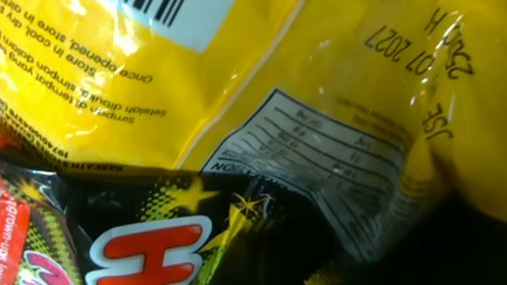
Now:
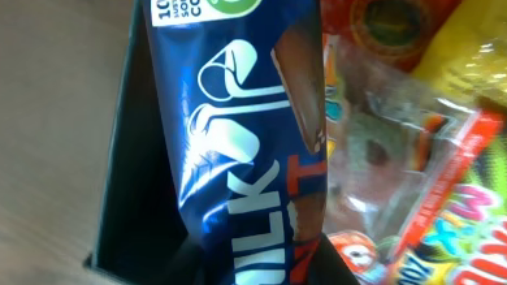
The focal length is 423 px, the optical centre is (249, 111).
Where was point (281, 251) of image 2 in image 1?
moved
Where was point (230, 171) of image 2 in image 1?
out of view
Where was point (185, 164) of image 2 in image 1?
out of view
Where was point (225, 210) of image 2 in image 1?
moved
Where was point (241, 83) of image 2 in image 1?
moved
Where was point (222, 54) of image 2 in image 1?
out of view
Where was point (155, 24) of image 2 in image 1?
out of view
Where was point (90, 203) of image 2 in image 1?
out of view
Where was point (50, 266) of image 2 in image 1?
out of view
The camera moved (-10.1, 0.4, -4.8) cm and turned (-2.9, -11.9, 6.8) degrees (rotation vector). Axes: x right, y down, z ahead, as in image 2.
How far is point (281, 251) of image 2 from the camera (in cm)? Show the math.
In image 1: it moved, so can't triangulate
Depth by eye: about 7.1 cm
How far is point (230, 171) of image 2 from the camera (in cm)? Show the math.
In image 1: out of view, so can't triangulate
Depth by eye: about 6.7 cm
